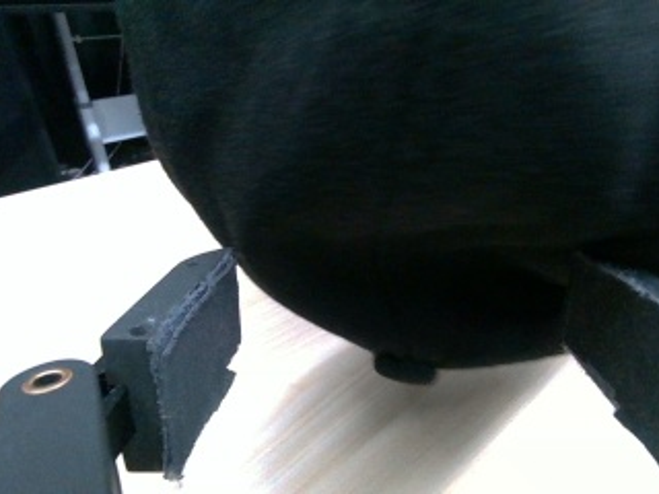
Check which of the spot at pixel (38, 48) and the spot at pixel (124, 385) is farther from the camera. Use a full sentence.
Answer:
As for the spot at pixel (38, 48) and the spot at pixel (124, 385), the farther away is the spot at pixel (38, 48).
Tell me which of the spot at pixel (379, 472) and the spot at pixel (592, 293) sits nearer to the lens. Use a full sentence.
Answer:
Looking at the spot at pixel (379, 472) and the spot at pixel (592, 293), the camera sits closer to the spot at pixel (592, 293).
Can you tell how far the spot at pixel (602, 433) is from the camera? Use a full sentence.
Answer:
The scene depth at the spot at pixel (602, 433) is 24.4 centimetres.
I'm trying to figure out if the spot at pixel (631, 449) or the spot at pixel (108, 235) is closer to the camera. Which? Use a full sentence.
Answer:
Out of the spot at pixel (631, 449) and the spot at pixel (108, 235), closest to the camera is the spot at pixel (631, 449).
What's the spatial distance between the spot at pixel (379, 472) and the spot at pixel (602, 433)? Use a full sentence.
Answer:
The distance from the spot at pixel (379, 472) to the spot at pixel (602, 433) is 13.2 centimetres.
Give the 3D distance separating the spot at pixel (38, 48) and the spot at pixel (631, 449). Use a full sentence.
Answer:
Going straight from the spot at pixel (38, 48) to the spot at pixel (631, 449) covers 200.1 centimetres.
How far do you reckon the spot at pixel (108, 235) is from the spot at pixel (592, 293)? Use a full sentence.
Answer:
In the real scene, the spot at pixel (108, 235) and the spot at pixel (592, 293) are separated by 40.2 centimetres, point to point.
